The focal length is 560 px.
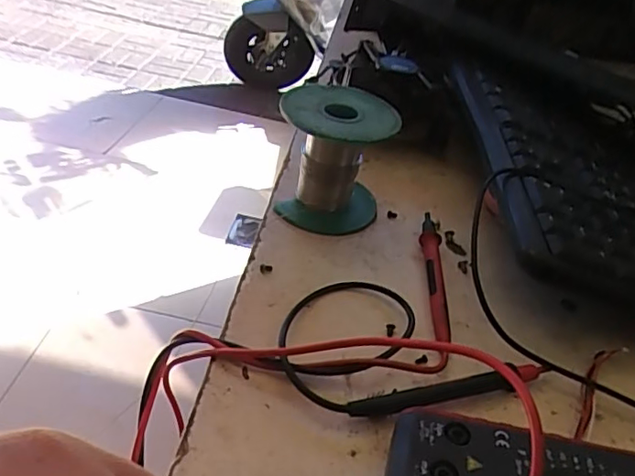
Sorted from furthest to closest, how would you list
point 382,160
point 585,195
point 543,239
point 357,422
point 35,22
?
point 35,22
point 382,160
point 585,195
point 543,239
point 357,422

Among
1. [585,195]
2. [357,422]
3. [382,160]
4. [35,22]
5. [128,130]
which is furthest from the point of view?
[35,22]

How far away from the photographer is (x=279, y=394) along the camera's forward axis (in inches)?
9.57

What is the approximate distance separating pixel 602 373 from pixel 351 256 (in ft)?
0.462

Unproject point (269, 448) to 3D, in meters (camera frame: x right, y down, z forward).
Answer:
(-0.019, 0.083, 0.223)

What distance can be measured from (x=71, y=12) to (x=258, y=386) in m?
2.145

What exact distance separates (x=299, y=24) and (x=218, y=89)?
0.452 meters

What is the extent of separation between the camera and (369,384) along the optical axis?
0.843 feet

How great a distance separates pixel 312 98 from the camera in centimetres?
32.6

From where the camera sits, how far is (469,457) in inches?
8.04

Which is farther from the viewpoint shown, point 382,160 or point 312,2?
point 312,2

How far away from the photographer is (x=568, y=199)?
322 mm

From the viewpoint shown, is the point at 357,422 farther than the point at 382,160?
No

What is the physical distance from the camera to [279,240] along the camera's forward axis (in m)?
0.325

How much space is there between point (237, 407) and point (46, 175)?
1387 mm

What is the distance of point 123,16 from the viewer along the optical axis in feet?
6.706

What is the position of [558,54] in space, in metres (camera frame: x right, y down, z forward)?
(0.281, -0.214, 0.656)

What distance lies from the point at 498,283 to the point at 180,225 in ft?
3.930

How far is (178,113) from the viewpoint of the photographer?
1817 mm

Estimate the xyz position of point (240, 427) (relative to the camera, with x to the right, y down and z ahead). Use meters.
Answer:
(-0.031, 0.076, 0.227)

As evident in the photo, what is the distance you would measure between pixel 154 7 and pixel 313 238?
2085mm

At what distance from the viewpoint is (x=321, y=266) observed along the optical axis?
308mm

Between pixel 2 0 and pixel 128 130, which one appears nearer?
pixel 128 130
